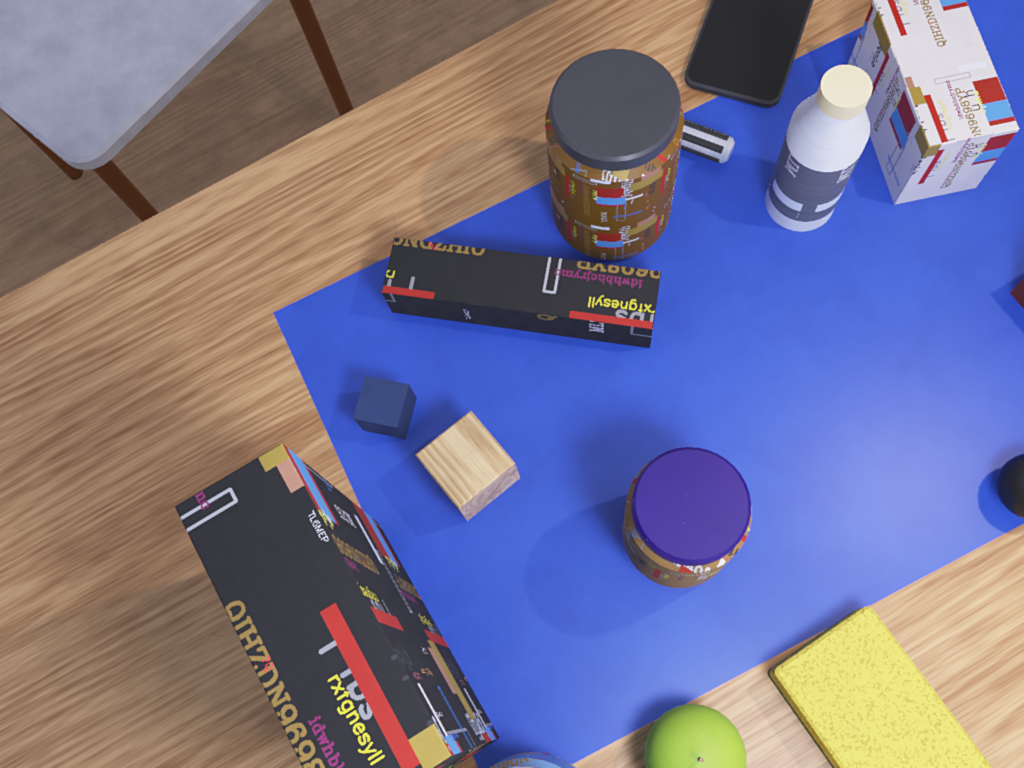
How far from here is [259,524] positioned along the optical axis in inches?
17.59

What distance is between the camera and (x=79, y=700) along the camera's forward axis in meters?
0.65

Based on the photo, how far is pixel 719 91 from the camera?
2.435ft

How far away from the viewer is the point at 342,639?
0.43 m

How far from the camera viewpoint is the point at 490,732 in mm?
586

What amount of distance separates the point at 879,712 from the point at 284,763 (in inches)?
14.55

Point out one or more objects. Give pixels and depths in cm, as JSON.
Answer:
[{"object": "block", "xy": [385, 407], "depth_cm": 65.9}, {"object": "box", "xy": [522, 292], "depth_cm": 66.8}]

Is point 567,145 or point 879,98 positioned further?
point 879,98

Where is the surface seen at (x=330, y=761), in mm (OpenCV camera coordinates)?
(-77, 160, 412)

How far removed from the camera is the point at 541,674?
24.70 inches

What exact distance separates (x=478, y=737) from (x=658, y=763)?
0.11 meters

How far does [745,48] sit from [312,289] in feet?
1.25

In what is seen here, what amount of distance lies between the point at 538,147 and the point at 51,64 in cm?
92.1

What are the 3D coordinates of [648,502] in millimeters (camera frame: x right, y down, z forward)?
(77, 67, 550)

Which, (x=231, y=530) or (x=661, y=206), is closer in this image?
(x=231, y=530)

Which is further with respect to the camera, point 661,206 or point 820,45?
point 820,45

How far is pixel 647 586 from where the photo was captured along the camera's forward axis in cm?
63.9

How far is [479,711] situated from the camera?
594 millimetres
